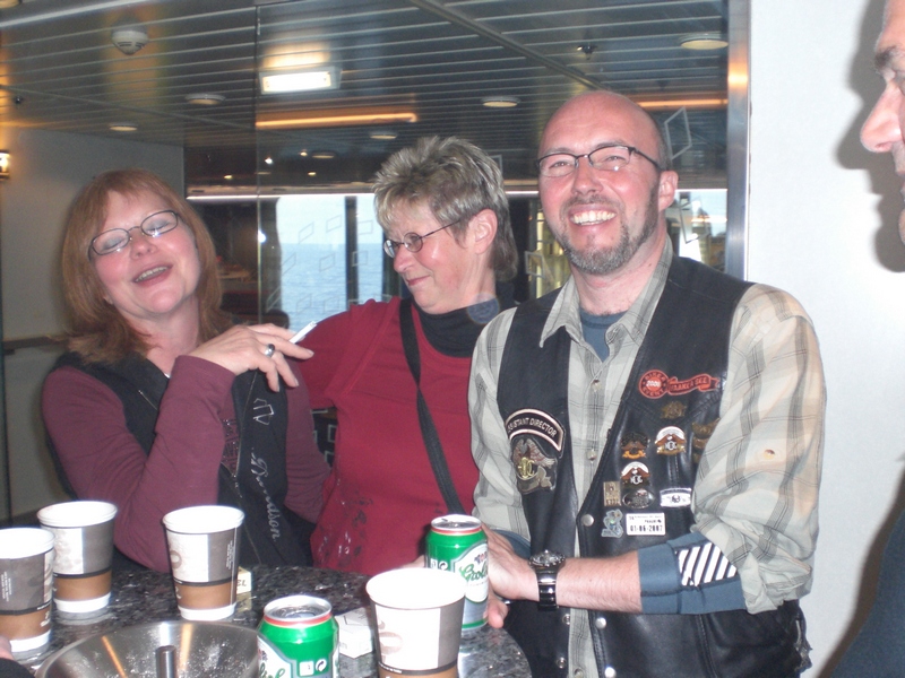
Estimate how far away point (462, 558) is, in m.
1.040
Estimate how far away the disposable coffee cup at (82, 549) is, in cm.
111.8
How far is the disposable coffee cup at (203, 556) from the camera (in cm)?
110.3
